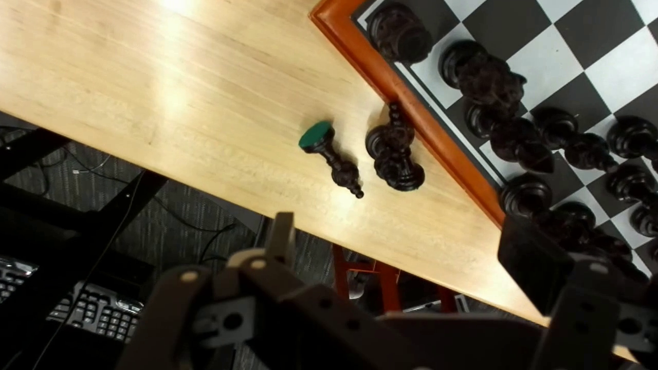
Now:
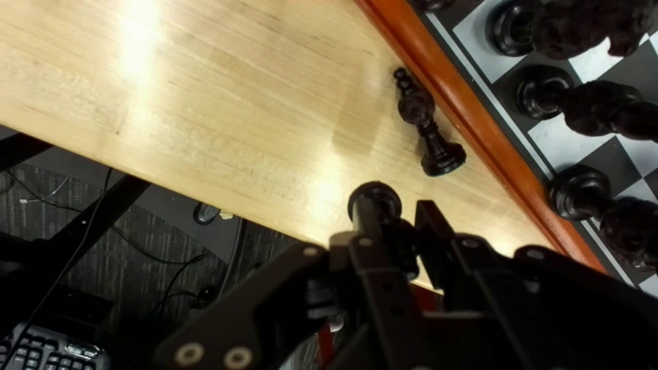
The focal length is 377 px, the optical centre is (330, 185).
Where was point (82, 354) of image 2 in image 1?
[130, 309]
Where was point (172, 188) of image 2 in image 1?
[193, 186]
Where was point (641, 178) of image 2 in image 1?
[584, 186]
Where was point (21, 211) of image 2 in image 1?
[74, 181]
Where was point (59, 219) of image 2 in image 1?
[107, 188]
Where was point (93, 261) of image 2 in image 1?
[137, 227]
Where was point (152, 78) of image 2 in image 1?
[175, 102]
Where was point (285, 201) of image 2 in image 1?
[283, 197]
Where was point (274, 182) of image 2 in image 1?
[273, 182]
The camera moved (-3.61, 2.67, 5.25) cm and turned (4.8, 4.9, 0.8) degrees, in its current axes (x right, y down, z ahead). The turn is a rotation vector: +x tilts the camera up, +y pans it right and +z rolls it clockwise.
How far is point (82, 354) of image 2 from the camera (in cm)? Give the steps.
In image 1: (130, 309)
Lens distortion: small
Corrected for the turn = (130, 309) rotated by (-4.8, -4.9, -0.8) degrees = (81, 356)
Parallax in y = 356 - 354 = 2 px, too small to triangulate
Depth by eye ≈ 65.0 cm
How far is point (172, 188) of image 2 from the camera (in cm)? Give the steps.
In image 1: (193, 186)
Lens distortion: small
Corrected for the turn = (193, 186) rotated by (-4.8, -4.9, -0.8) degrees = (155, 221)
Parallax in y = 221 - 188 = 33 px
Pixels from centre = 221 - 185 = 36 px
Depth = (focal length × move down - pixels from centre × move ahead) / parallax = (377 × 2.67 - 36 × 5.25) / 33 = (1006.59 - 189) / 33 = 817.59 / 33 = 24.8 cm
